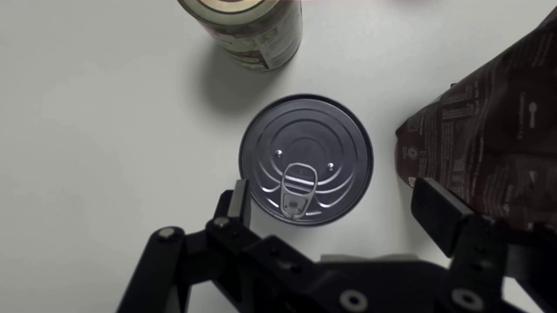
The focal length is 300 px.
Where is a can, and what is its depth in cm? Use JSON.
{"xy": [307, 139], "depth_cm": 16.6}
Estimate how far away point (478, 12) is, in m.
0.246
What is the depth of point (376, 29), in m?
0.256
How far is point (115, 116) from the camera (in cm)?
28.8
